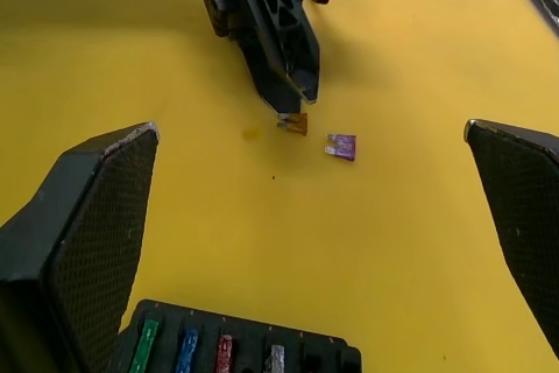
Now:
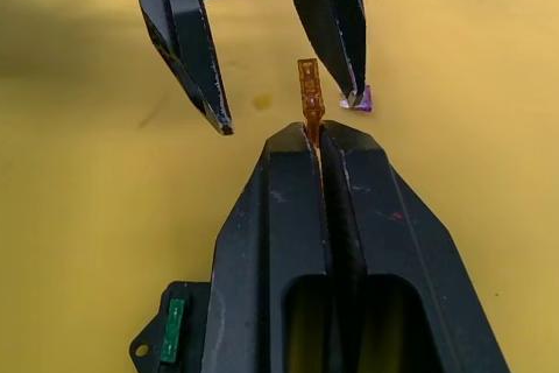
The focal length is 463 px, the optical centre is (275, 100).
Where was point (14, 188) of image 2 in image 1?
out of view
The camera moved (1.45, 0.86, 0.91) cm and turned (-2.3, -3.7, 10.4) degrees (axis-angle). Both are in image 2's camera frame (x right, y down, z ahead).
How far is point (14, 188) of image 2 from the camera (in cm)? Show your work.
Same point in image 1: out of view, so can't triangulate
Depth ~ 21.0 cm
